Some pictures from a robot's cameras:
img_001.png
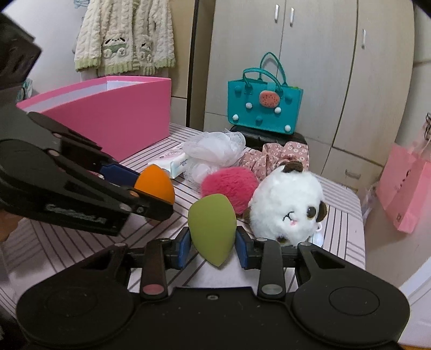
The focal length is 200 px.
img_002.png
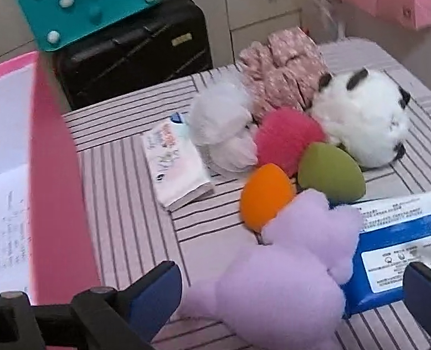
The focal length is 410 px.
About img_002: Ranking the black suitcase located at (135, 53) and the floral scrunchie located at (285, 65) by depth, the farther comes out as the black suitcase.
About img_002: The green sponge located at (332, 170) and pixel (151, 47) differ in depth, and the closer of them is the green sponge located at (332, 170).
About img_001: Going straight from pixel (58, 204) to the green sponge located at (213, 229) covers 9.9 centimeters.
